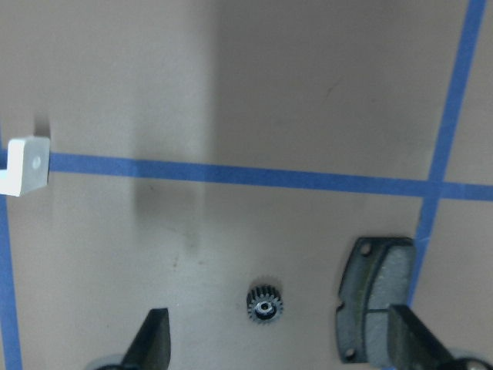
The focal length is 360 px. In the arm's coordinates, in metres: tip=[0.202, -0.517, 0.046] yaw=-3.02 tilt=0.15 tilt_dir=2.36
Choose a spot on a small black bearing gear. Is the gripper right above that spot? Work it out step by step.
Small black bearing gear: pixel (264, 302)
Where the gripper would land: (260, 261)
Offset right in the picture ≈ 0.001 m
Offset up in the picture ≈ -0.023 m
Picture right, in the arm's axes = (cos(yaw), sin(yaw)) = (cos(-3.02), sin(-3.02)) = (-0.993, -0.121)
Picture up, in the arm's axes = (-sin(yaw), cos(yaw)) = (0.121, -0.993)
Move = offset right × picture right + offset up × picture up = 0.001 × (-0.993, -0.121) + (-0.023) × (0.121, -0.993) = (-0.004, 0.023) m
Target = tip + move = (0.202, -0.517) + (-0.004, 0.023) = (0.198, -0.494) m
Length of the move = √((-0.004)² + 0.023²) = 0.023 m
Lined up (within 0.02 m)? 0.023 ≥ 0.02, so no
